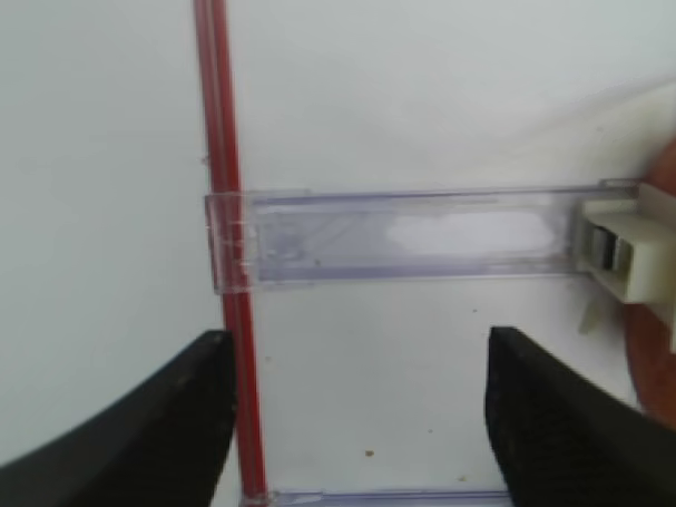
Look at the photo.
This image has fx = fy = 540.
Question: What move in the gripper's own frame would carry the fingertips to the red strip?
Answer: Left by 1.9 in, up by 2.9 in, forward by 3.7 in.

